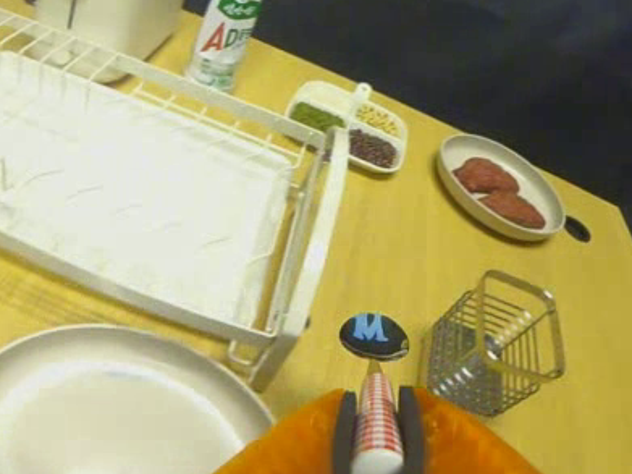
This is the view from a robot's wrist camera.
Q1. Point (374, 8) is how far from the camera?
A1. The camera depth at point (374, 8) is 799 mm.

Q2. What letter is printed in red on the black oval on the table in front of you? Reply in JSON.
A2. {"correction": "The letter on the black oval is blue, not red.", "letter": "M"}

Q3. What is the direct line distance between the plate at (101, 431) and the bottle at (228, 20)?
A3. Going straight from the plate at (101, 431) to the bottle at (228, 20) covers 431 mm.

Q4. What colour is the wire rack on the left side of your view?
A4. White

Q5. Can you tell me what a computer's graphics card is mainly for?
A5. A graphics card mainly renders the images and video shown on a computer's screen.

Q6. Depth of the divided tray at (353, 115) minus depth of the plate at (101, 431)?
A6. Along the optical axis, the divided tray at (353, 115) lies beyond the plate at (101, 431) by 387 mm.

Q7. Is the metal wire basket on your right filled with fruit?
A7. No, it isn't.

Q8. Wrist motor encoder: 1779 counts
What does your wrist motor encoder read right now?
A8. My wrist motor encoder reads 1779 counts.

